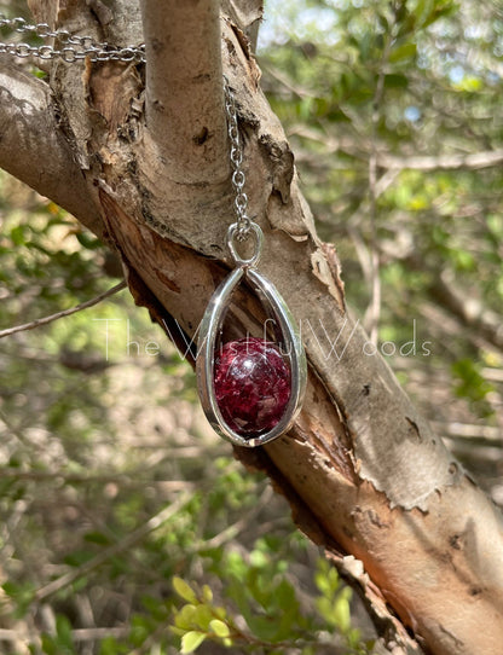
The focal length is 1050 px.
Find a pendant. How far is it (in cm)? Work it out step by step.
Pixel: (249, 363)
Edge pixels: (252, 222), (254, 445)
Apparent size = √((254 − 252)² + (445 − 222)²) = 223 px
Real size ≈ 3.4 cm
Depth = focal length × real size / apparent size = 1050 × 3.4 / 223 = 16.0 cm
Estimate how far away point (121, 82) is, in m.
0.15
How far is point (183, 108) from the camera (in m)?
0.14
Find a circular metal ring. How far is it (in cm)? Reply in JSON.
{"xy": [258, 244], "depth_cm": 15.7}
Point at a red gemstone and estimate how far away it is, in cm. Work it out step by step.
Pixel: (252, 386)
Edge pixels: (248, 337), (254, 435)
Apparent size = √((254 − 248)² + (435 − 337)²) = 98 px
Real size ≈ 1.5 cm
Depth = focal length × real size / apparent size = 1050 × 1.5 / 98 = 16.1 cm
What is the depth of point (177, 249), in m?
0.15
